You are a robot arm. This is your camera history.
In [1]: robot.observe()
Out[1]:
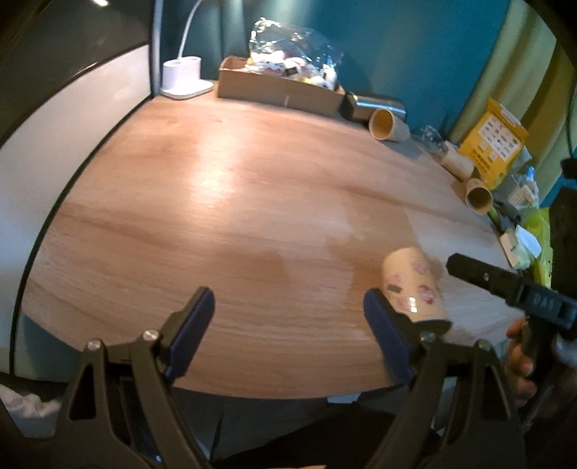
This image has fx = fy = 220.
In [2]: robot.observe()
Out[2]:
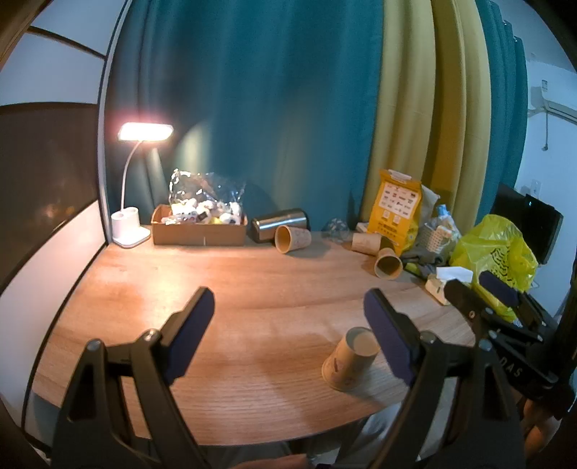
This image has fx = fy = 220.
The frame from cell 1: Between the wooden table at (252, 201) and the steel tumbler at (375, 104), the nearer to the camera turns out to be the wooden table.
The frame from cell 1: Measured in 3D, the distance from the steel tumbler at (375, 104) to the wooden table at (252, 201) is 0.388 m.
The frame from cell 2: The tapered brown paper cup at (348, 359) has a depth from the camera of 0.239 m.
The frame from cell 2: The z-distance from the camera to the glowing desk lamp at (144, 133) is 0.391 m.
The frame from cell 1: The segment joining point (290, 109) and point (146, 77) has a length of 0.319 m.
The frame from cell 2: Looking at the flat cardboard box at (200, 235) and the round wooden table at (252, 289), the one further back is the flat cardboard box.
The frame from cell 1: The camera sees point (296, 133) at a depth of 0.349 m.
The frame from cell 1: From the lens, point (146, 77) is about 0.296 m away.
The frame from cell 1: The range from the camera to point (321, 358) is 0.167 m.
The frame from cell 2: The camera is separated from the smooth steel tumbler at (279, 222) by 0.623 m.
